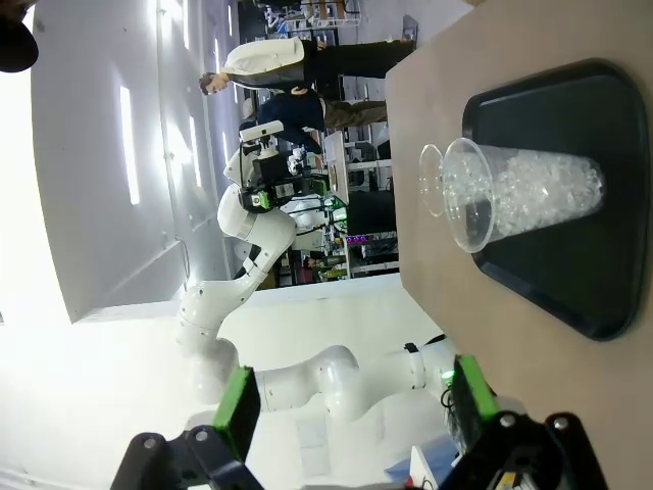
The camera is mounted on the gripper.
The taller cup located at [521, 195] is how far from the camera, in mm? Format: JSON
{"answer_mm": 258}
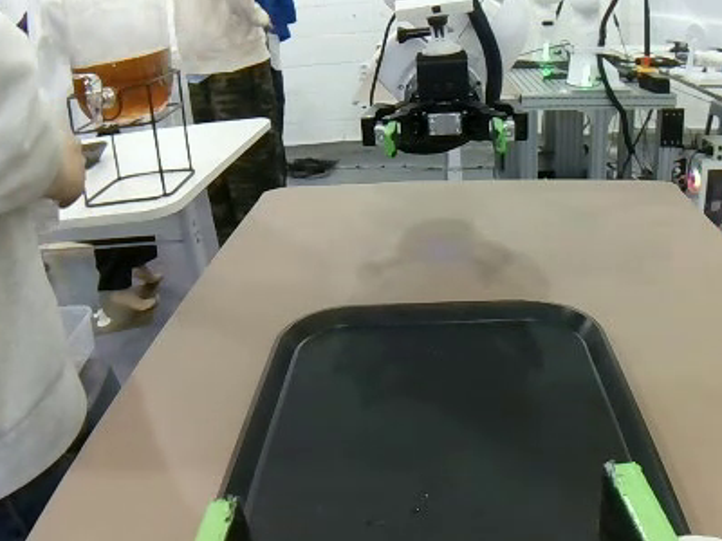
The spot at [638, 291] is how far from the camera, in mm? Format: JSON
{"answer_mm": 579}
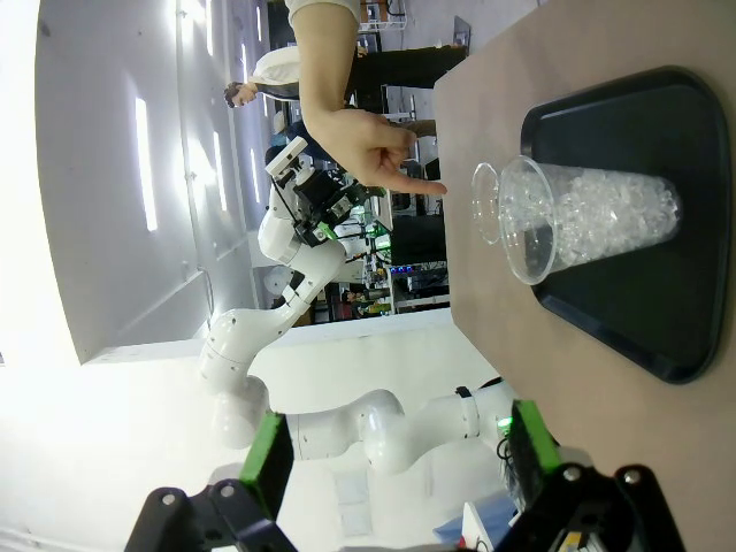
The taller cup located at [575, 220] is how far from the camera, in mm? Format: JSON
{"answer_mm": 255}
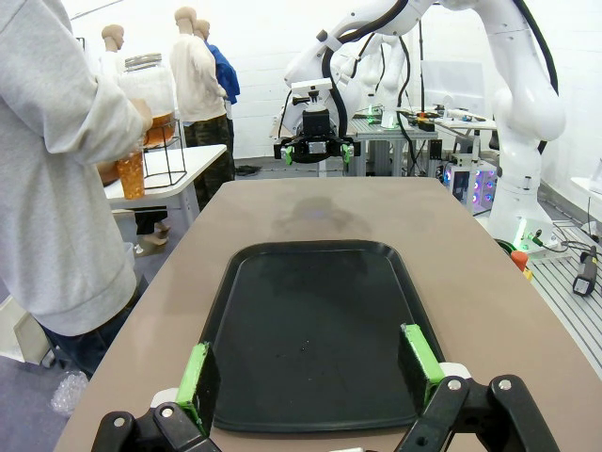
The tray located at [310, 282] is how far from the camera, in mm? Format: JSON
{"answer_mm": 484}
